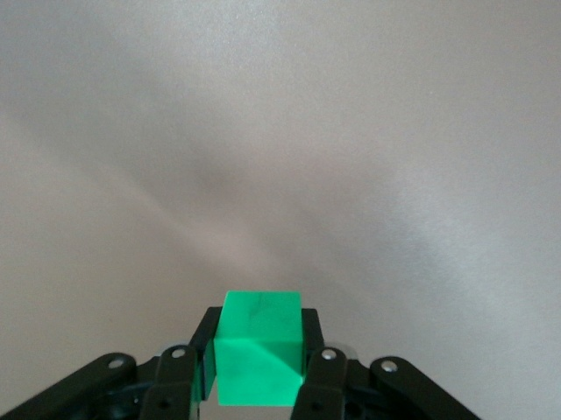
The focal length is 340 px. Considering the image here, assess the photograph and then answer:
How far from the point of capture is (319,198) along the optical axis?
0.238 meters

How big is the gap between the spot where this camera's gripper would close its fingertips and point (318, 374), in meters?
0.065

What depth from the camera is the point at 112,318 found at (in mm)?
272

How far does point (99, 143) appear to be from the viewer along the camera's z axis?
0.231m

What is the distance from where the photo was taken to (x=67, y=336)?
278mm

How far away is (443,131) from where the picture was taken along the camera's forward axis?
0.731 ft

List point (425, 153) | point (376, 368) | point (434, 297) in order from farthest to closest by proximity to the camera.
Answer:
point (434, 297) > point (425, 153) > point (376, 368)

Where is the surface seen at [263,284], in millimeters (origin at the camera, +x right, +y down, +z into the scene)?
(-15, 54, 260)

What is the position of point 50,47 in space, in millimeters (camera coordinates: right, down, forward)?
(-147, -105, 213)

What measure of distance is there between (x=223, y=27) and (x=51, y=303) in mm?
246

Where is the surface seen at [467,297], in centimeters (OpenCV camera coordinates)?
(14.3, 6.5, 26.1)

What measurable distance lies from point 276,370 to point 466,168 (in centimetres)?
18.7

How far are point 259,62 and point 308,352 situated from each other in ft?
0.566

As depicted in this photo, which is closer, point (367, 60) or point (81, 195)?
point (367, 60)

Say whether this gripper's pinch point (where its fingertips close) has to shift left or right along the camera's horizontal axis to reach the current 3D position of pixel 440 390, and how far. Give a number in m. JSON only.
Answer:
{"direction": "right", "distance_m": 0.056}

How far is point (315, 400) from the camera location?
8.7cm

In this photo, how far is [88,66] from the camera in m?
0.216

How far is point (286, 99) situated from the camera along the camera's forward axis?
0.719 ft

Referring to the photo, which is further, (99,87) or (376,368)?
(99,87)

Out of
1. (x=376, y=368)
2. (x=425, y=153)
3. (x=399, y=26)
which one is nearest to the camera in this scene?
(x=376, y=368)

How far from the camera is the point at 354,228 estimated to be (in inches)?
9.64

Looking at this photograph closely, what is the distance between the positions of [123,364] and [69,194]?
0.588 feet

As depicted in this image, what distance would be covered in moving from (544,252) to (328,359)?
224mm

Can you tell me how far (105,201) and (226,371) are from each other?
0.558 feet

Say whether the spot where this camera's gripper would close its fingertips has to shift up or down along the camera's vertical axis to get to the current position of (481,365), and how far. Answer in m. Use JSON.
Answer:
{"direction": "down", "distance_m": 0.064}

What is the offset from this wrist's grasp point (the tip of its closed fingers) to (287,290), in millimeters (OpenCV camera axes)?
(13, -4, 97)

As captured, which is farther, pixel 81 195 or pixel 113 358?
pixel 81 195
